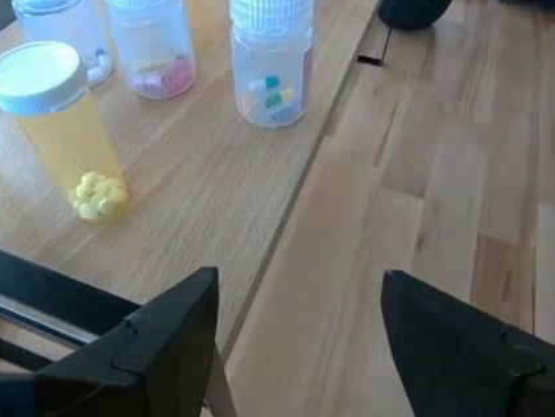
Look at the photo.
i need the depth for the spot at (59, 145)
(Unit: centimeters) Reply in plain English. Measured from the camera, the spot at (59, 145) is 13.4 cm away.
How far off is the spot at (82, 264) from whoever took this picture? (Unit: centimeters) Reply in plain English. Looking through the camera, the spot at (82, 264) is about 15.0 cm away.
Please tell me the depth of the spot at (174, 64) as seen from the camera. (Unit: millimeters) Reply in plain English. The depth of the spot at (174, 64) is 195 mm.
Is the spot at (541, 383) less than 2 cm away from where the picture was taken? Nope.
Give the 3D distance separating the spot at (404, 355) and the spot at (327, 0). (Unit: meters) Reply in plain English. The distance of the spot at (404, 355) from the spot at (327, 0) is about 0.232 m.
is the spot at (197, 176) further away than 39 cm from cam Nope.
